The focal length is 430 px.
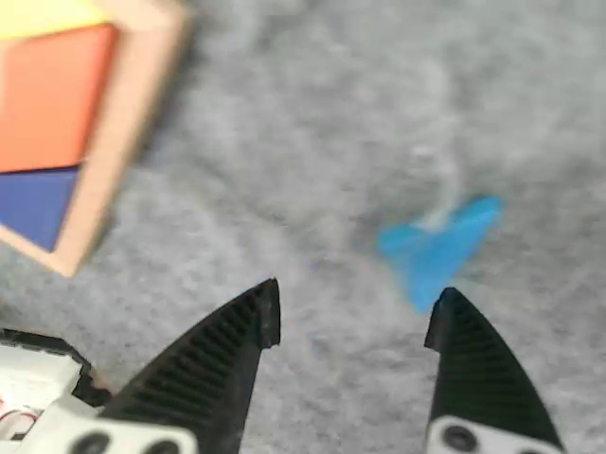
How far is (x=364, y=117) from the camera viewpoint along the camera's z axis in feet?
0.378

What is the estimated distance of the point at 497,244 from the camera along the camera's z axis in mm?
132

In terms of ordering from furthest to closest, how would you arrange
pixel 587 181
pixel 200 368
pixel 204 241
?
1. pixel 204 241
2. pixel 587 181
3. pixel 200 368

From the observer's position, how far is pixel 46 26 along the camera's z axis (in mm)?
113

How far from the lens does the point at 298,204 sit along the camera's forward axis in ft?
0.449

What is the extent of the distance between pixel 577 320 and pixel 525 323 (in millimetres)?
16

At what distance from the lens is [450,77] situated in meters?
0.105

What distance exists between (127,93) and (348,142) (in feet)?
0.208

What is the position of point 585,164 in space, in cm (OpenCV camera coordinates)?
(7.4, -1.5, 11.2)

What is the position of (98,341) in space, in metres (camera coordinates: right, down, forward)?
(-0.097, 0.058, 0.211)

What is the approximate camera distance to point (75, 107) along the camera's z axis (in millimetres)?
122

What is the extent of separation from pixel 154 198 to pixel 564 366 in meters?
0.160

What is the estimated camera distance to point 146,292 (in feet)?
0.592

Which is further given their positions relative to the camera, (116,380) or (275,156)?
(116,380)

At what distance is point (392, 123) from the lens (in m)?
0.114

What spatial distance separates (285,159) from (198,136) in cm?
2.7

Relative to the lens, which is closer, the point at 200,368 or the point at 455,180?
the point at 200,368

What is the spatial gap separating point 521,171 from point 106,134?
0.391 feet

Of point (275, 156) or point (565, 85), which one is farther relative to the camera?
point (275, 156)

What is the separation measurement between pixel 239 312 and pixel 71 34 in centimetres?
8.3

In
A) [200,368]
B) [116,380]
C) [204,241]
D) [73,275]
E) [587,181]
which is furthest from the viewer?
[116,380]

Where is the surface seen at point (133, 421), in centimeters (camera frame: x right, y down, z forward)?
(-3.0, 3.6, 7.8)

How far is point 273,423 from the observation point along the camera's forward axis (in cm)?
22.6
